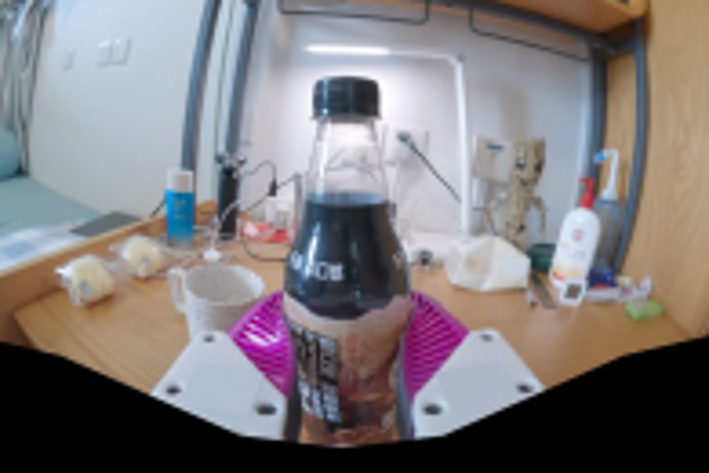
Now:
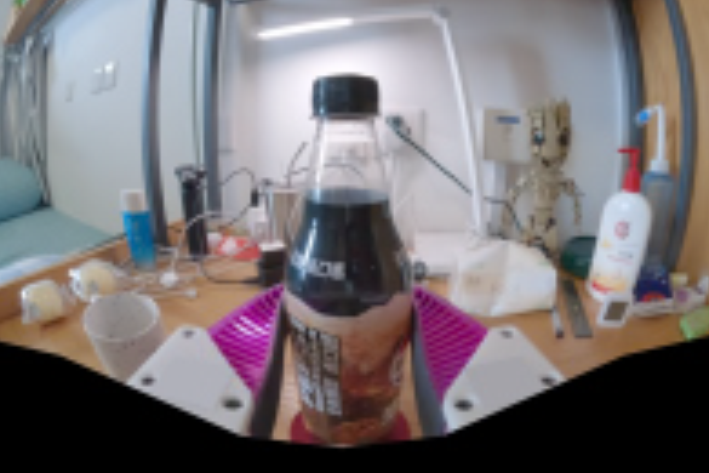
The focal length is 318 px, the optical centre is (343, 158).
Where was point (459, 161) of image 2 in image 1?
[454, 176]
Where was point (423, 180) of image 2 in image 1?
[421, 187]
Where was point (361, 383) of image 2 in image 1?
moved
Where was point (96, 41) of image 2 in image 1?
[108, 14]
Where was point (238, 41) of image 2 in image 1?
[269, 44]
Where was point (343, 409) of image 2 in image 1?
moved
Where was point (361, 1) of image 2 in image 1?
[389, 32]
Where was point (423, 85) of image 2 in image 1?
[431, 111]
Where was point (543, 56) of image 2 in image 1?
[527, 100]
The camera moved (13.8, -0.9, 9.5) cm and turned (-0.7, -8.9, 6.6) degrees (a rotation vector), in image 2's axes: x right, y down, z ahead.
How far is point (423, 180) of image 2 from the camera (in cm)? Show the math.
Match in image 1: (421, 187)
Lens distortion: small
Without the rotation = (421, 187) rotated by (0.7, 8.9, -6.6) degrees = (479, 172)
Disparity in x = 479 - 423 = 56 px
Pixels from centre = 479 - 343 = 136 px
Depth = (focal length * move right - pixels from centre * move ahead) / disparity = (318 * 13.8 - 136 * 9.5) / 56 = (4388.4 - 1292) / 56 = 3096.4 / 56 = 55.3 cm
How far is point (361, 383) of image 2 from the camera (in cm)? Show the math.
Match in image 1: it moved, so can't triangulate
Estimated depth ~ 11.4 cm
